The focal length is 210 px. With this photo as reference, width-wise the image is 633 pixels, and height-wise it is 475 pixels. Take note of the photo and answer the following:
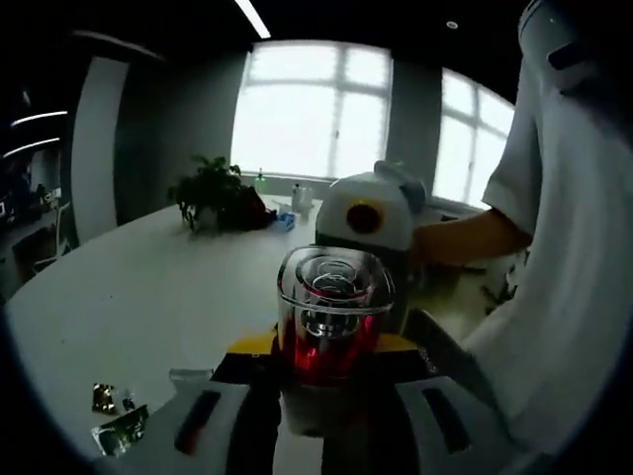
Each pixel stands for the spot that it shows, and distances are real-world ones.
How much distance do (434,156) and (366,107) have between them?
996mm

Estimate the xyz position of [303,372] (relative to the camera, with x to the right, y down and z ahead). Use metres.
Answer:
(-0.008, 0.062, 0.082)

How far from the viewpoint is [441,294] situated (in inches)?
77.12

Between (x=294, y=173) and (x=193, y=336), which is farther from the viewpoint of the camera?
(x=294, y=173)

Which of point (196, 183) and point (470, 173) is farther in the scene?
point (470, 173)

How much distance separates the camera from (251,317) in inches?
17.14

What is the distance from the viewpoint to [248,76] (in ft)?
6.241

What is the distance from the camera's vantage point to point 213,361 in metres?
0.297

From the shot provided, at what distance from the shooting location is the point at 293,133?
216.5cm

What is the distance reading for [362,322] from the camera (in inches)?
3.05

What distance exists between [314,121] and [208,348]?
2358mm

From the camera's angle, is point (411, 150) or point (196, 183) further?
point (411, 150)

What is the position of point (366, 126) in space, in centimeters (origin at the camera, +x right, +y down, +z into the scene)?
(52.0, -126.3, 210.7)

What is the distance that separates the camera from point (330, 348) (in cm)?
7.9

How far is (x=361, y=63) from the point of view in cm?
182.0

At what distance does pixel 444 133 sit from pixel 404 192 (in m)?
2.666

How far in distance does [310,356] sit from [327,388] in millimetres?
22
